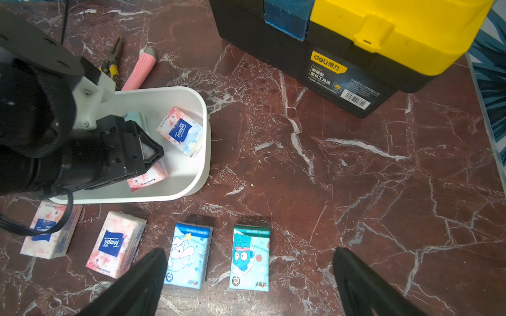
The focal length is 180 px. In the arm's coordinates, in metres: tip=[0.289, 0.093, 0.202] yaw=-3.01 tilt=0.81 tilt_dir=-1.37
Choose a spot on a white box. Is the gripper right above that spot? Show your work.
White box: at (186, 178)
Spot straight below the gripper: (257, 236)
Gap right in the image ≈ -0.121 m
Gap up in the image ≈ 0.083 m
Image right, in the arm's axes = (cos(yaw), sin(yaw)) = (cos(-3.01), sin(-3.01)) = (-0.991, -0.131)
Image up, in the arm's axes = (-sin(yaw), cos(yaw)) = (0.131, -0.991)
Move = gap right * image right + gap up * image up = -0.121 * (-0.991, -0.131) + 0.083 * (0.131, -0.991) = (0.131, -0.066) m
Goal = tip + move = (0.289, 0.093) + (0.131, -0.066) = (0.420, 0.027) m
Distance to move = sqrt(0.131^2 + (-0.066)^2) = 0.147 m
Lined up (within 0.02 m)? 0.147 >= 0.02, so no
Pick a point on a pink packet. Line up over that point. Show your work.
Pink packet: at (147, 179)
Spot straight below the gripper: (257, 236)
Gap right in the image ≈ -0.172 m
Gap up in the image ≈ 0.075 m
Image right, in the arm's axes = (cos(yaw), sin(yaw)) = (cos(-3.01), sin(-3.01)) = (-0.991, -0.131)
Image up, in the arm's axes = (-sin(yaw), cos(yaw)) = (0.131, -0.991)
Move = gap right * image right + gap up * image up = -0.172 * (-0.991, -0.131) + 0.075 * (0.131, -0.991) = (0.180, -0.052) m
Goal = tip + move = (0.289, 0.093) + (0.180, -0.052) = (0.469, 0.041) m
Distance to move = sqrt(0.180^2 + (-0.052)^2) = 0.187 m
Lined up before the move (within 0.02 m)? 0.187 >= 0.02, so no
